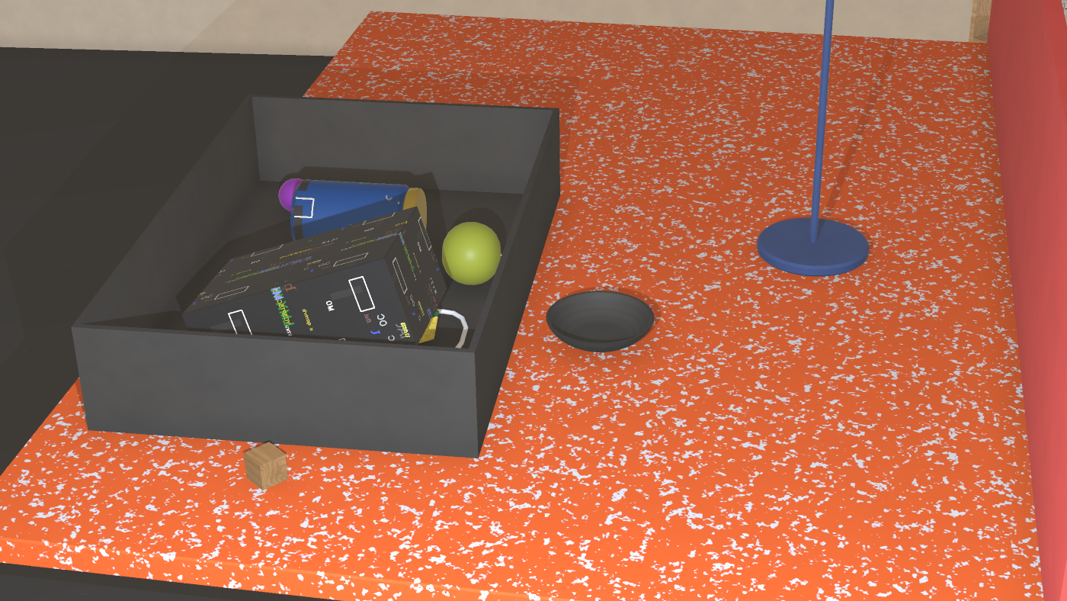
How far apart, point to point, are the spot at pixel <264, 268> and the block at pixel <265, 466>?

0.24 m.

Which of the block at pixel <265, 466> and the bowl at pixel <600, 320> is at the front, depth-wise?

The block.

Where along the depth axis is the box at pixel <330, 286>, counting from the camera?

1.70 m.

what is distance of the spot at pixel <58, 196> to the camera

4.04 m.

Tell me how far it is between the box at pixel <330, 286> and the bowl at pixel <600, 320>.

0.36 m.

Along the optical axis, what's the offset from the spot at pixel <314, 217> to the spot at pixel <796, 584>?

-0.51 m.

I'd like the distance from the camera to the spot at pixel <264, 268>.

1.80 m.

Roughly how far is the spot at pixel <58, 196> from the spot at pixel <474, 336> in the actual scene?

2.59 m.

